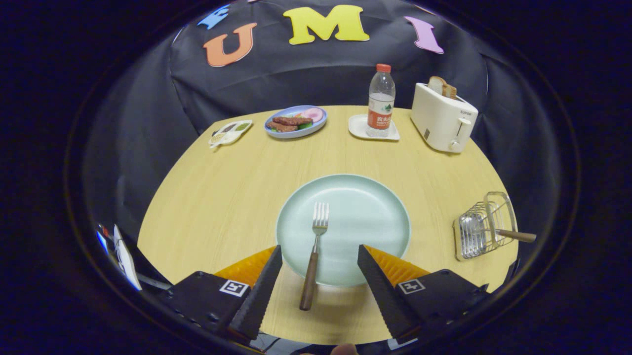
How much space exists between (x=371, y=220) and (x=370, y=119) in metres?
0.288

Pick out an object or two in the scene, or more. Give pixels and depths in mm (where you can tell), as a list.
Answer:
- white toaster (443, 121): 264 mm
- water bottle (381, 101)
- small white tray (358, 129): 430 mm
- wire cutlery holder (486, 224)
- wooden-handled utensil (516, 235)
- small condiment dish (229, 132): 490 mm

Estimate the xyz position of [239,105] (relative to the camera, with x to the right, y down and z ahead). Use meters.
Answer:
(-0.426, -0.448, 0.661)

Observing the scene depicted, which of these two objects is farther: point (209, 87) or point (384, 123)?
point (209, 87)

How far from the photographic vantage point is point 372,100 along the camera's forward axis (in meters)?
0.315

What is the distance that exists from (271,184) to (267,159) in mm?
95

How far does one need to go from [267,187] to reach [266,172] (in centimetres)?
5.1

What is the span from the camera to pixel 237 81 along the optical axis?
21.38 inches

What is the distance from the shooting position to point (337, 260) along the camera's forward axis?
19.7 centimetres

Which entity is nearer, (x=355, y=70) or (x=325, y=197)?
(x=325, y=197)

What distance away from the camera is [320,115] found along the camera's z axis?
19.07 inches

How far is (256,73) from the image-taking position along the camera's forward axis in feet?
1.713

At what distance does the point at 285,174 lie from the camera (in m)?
0.334

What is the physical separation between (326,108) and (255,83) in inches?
15.37

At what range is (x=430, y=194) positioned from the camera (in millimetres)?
257

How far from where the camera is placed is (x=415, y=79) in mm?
480

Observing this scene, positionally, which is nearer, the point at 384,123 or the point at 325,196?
the point at 325,196

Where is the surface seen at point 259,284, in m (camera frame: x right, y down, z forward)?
(-0.039, 0.075, 0.073)
